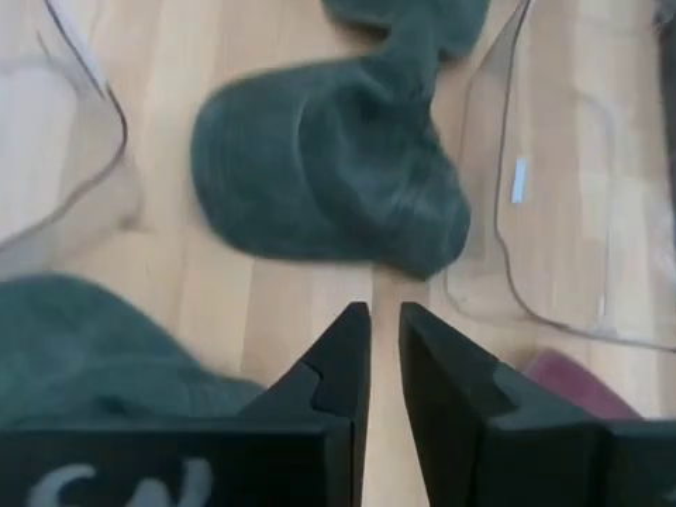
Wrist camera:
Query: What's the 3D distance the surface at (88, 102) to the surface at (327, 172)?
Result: 19.1 cm.
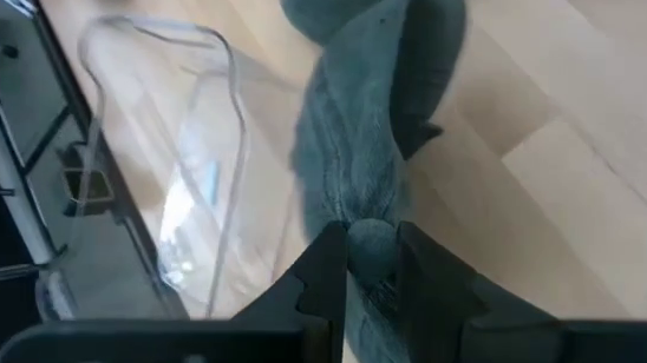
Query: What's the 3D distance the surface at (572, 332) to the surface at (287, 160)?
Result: 30.9 cm.
